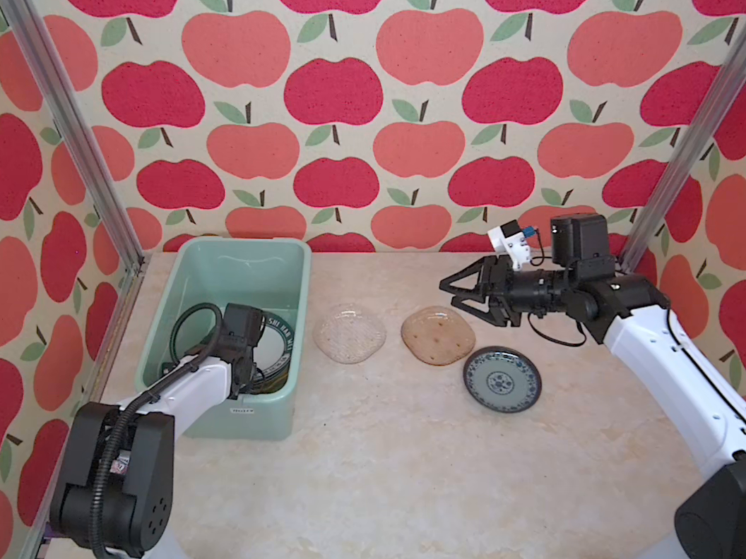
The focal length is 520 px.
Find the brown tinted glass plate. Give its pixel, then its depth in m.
(441, 336), 1.094 m
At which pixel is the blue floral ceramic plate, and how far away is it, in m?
(502, 378), 1.022 m
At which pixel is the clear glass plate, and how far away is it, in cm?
(349, 334), 109.6 cm
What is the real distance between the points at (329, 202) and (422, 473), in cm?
61.5
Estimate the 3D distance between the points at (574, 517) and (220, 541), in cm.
58.2
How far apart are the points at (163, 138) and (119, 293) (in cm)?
40.4
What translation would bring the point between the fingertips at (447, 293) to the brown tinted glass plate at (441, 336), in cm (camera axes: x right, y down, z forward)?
4.5, 8.3, 32.4
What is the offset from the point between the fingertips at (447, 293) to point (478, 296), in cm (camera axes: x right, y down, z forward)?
2.7, 0.6, -7.9
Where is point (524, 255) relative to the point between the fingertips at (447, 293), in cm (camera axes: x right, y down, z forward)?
10.4, -5.3, -3.2
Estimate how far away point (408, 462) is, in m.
0.917
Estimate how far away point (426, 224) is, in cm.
120.8
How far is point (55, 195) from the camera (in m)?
0.967
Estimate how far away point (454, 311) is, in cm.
111.6
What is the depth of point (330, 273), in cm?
120.8
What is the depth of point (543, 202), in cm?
116.7
